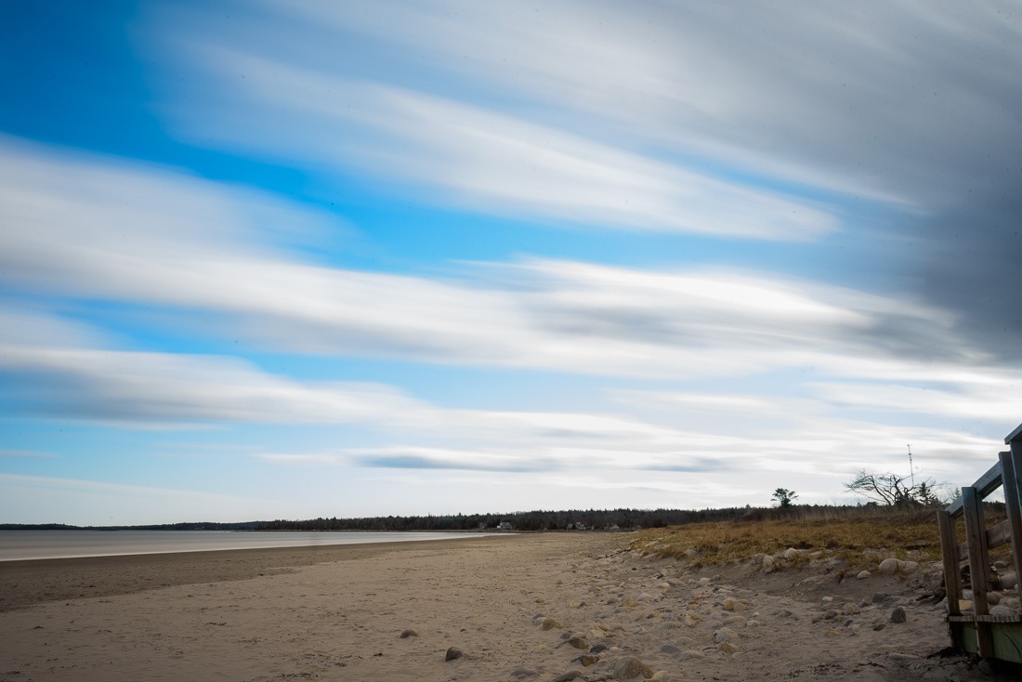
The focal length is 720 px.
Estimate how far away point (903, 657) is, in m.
8.500
